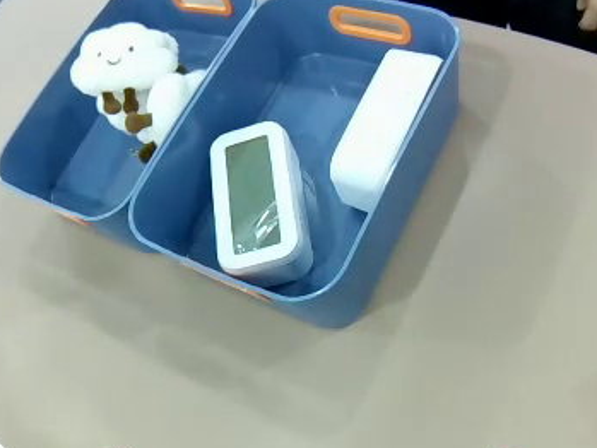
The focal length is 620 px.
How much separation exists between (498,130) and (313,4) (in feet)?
0.678

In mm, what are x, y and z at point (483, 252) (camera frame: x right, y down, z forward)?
(151, 21, 492)

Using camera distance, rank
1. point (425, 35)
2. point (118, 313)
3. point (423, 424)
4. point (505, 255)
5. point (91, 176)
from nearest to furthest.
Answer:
point (423, 424), point (505, 255), point (425, 35), point (118, 313), point (91, 176)

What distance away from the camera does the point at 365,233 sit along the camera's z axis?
1.395ft

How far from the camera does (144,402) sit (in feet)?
1.716

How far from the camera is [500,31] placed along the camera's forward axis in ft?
1.920

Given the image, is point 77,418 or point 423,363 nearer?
point 423,363

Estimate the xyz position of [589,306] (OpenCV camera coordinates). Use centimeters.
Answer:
(22.7, 5.9, 44.5)

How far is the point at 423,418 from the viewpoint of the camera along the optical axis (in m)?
0.447

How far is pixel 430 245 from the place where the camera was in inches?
20.04

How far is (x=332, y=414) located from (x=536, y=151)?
0.937 feet

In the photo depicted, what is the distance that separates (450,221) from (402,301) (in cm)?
8.1

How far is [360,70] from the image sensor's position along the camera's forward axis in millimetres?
599

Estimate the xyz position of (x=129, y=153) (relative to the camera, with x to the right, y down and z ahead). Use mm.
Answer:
(-179, -78, 645)

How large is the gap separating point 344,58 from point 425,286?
25.2cm

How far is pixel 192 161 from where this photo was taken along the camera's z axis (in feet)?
1.801

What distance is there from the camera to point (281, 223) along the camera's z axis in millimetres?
491

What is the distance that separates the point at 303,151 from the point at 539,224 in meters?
0.224

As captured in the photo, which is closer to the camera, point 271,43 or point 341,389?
point 341,389

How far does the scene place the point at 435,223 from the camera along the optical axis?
51.7 centimetres

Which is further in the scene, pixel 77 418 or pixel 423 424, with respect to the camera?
pixel 77 418

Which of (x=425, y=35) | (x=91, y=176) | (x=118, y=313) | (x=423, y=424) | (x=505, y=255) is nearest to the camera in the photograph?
(x=423, y=424)

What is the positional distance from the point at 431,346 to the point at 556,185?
0.577 ft
